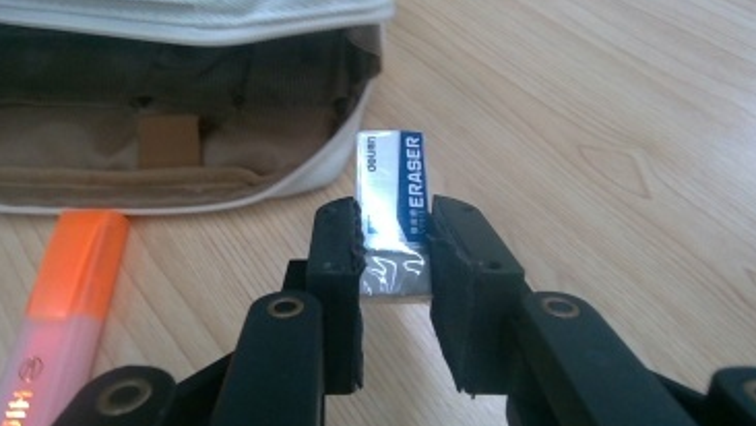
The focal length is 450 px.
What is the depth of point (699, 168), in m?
0.17
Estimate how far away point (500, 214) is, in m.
0.17
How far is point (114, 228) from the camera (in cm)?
16.2
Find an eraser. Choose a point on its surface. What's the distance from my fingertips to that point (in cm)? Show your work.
Where the fingertips would meet: pixel (390, 234), depth ≈ 11.2 cm
Eraser: pixel (393, 214), depth ≈ 9.2 cm
Ahead = object depth - fingertip depth = 9.2 - 11.2 = -2.0 cm
Right of the fingertips ≈ -0.1 cm
Down from the fingertips ≈ -0.5 cm
Straight-line distance = √(ahead² + right² + down²) = √((-2.0)² + (-0.1)² + (-0.5)²) = 2.1 cm
